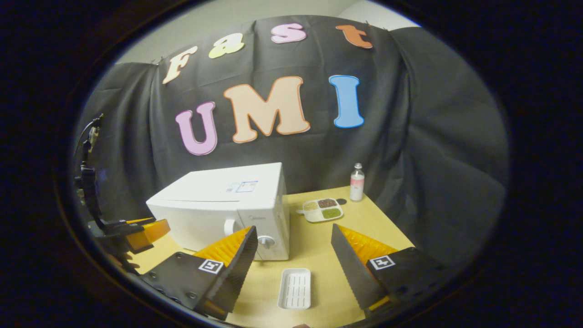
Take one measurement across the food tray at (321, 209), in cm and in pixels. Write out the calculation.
Real size ≈ 16.6 cm
Edge pixels: (301, 213), (341, 207)
Size in pixels = √((341 - 301)² + (213 - 207)²) = 40 px
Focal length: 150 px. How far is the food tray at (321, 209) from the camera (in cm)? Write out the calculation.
Distance from the camera = focal length · real size / size in pixels = 150 · 16.6 / 40 = 62.2 cm
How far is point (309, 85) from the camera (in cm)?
54.5
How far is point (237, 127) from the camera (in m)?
0.62
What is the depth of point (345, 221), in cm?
49.5
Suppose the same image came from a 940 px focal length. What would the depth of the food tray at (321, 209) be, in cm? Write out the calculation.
Distance from the camera = focal length · real size / size in pixels = 940 · 16.6 / 40 = 390.1 cm
